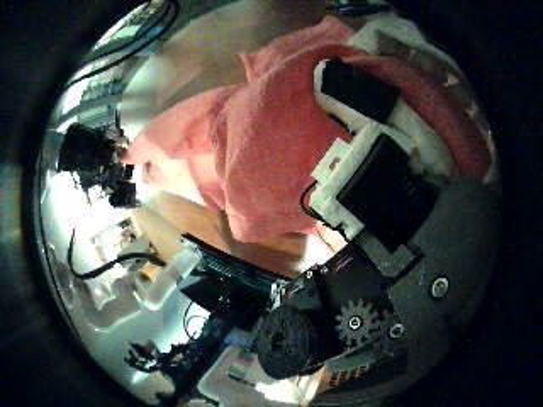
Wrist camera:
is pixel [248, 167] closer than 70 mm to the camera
No.

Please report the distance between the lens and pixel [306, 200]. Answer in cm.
Roughly 16 cm.

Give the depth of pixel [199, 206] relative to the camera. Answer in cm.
Roughly 28 cm.

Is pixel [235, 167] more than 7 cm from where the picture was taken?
Yes.

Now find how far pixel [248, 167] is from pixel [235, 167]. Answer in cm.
Roughly 2 cm.

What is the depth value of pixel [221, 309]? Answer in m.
Roughly 0.40 m.

